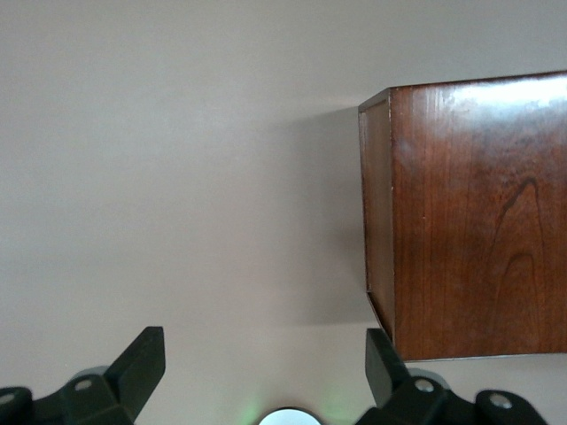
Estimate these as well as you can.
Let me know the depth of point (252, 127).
24 inches
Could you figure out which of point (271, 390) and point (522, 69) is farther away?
point (271, 390)
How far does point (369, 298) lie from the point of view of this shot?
25 inches
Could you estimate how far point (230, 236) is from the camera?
25 inches
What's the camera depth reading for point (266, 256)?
25 inches
